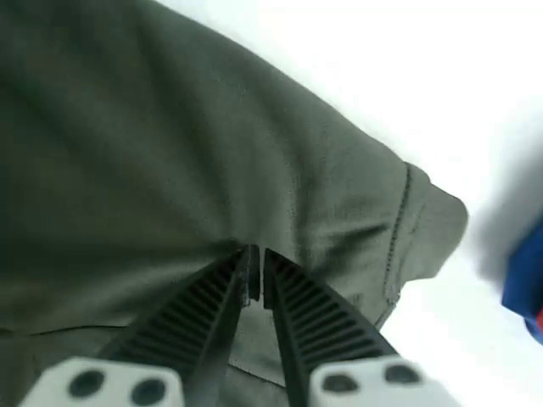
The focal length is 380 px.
Prompt: is pixel (369, 331) nearer to camera compared to pixel (153, 293)
(Y/N)
Response: Y

Prompt: how far away is pixel (540, 66) from the camera in this shot
I need it in millimetres.
Response: 151mm from the camera.

Prompt: I want to know how far pixel (465, 313) is from the camera. I need it in millimetres.
Response: Close to 179mm.

Prompt: From this vantage point, how far off is pixel (34, 12), in millimetres?
Response: Estimated at 138mm.

Prompt: How far into the scene is pixel (498, 366), counting from the camera, in millimetres?
Response: About 187mm.

Prompt: how far away is pixel (369, 15) from the camera in this shot
I need it in millimetres.
Response: About 146mm.

